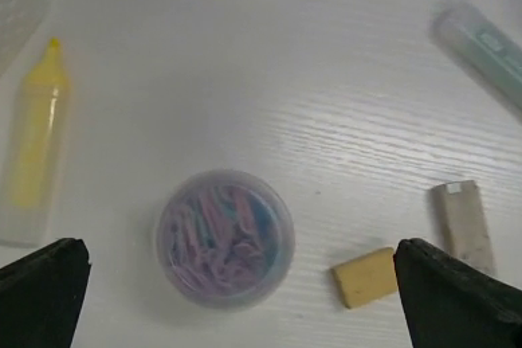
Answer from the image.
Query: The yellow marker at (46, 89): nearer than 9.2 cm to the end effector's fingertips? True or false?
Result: False.
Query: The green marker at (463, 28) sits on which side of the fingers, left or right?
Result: Right.
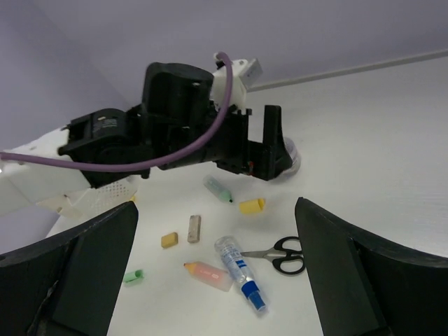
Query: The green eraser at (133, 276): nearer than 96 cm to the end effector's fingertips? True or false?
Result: True.
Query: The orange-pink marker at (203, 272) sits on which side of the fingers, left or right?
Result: Left.
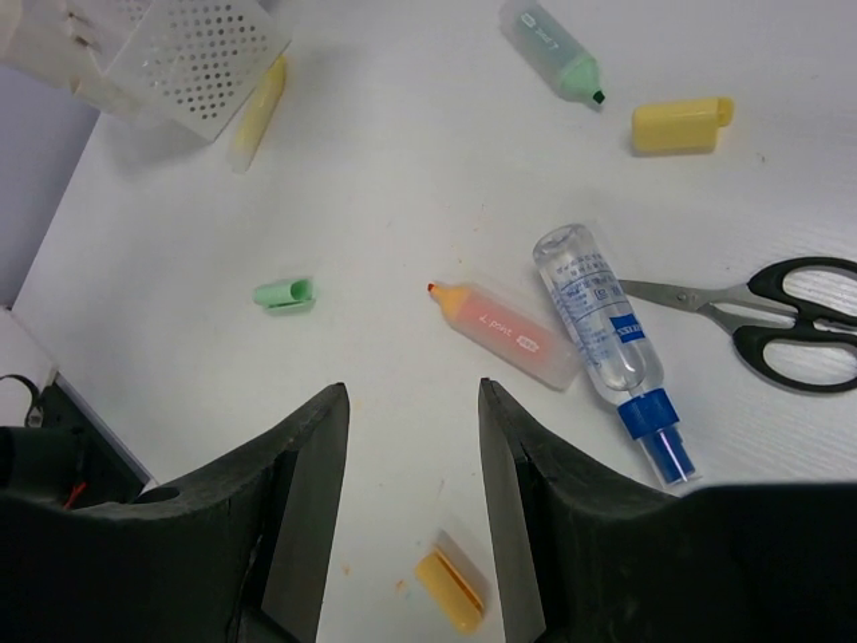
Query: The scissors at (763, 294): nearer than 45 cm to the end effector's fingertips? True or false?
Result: True.
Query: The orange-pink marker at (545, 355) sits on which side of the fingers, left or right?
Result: Right.
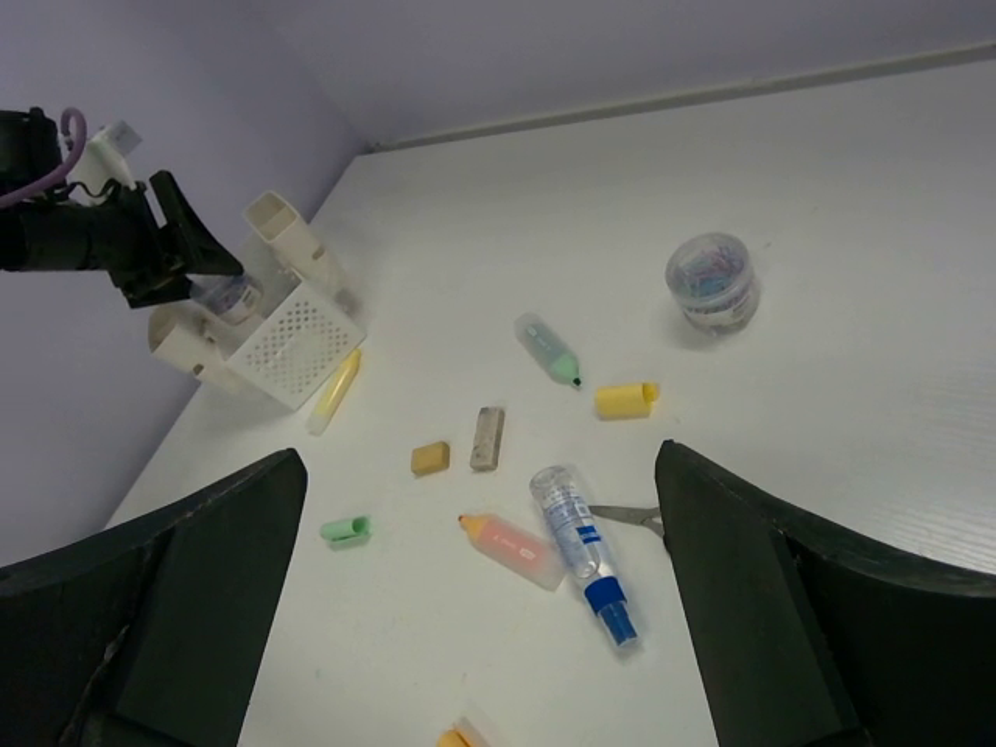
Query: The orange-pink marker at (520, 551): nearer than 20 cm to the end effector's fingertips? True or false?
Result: False.
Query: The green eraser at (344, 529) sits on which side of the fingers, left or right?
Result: Left.
